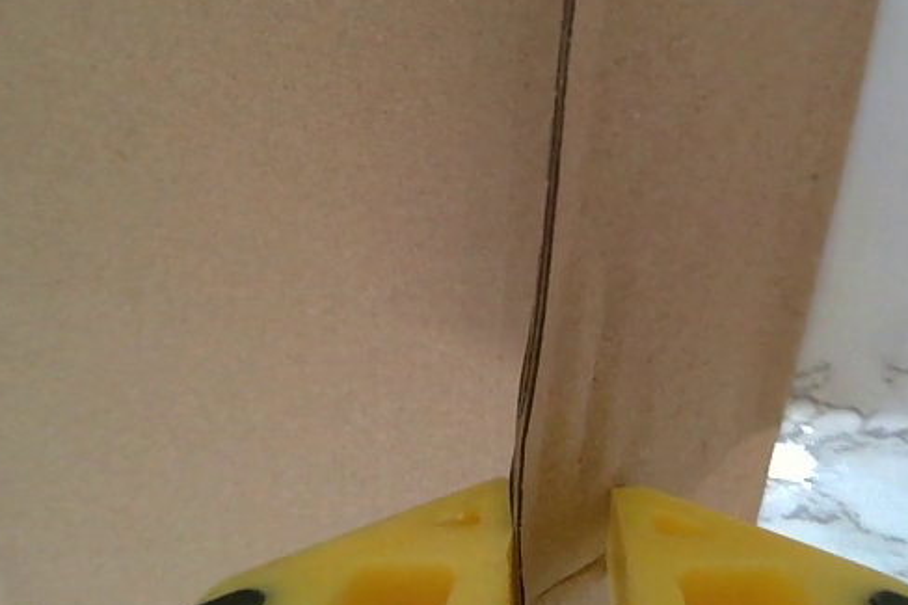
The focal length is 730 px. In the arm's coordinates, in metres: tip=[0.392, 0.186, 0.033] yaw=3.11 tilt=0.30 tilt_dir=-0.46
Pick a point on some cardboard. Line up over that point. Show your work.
Cardboard: pixel (265, 4)
Going straight down, the gripper lands at: (601, 443)
Error right in the image ≈ -0.053 m
Error up in the image ≈ 0.062 m
Image right, in the arm's axes = (cos(yaw), sin(yaw)) = (cos(3.11), sin(3.11)) = (-1.000, 0.032)
Image up, in the arm's axes = (-sin(yaw), cos(yaw)) = (-0.032, -1.000)
Move = error right × image right + error up × image up = -0.053 × (-1.000, 0.032) + 0.062 × (-0.032, -1.000) = (0.051, -0.064) m
New position = tip + move = (0.392, 0.186) + (0.051, -0.064) = (0.443, 0.122) m
Length of the move = √(0.051² + (-0.064)²) = 0.082 m
Lined up before the move (within 0.02 m)? 0.082 ≥ 0.02, so no
